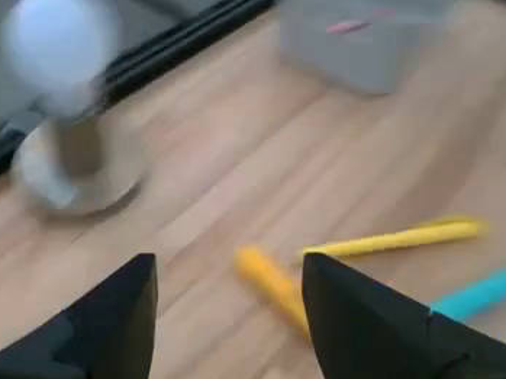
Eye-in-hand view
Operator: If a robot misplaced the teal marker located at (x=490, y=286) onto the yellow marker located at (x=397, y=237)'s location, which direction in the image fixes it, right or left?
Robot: right
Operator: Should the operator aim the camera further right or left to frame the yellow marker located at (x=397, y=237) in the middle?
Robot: right
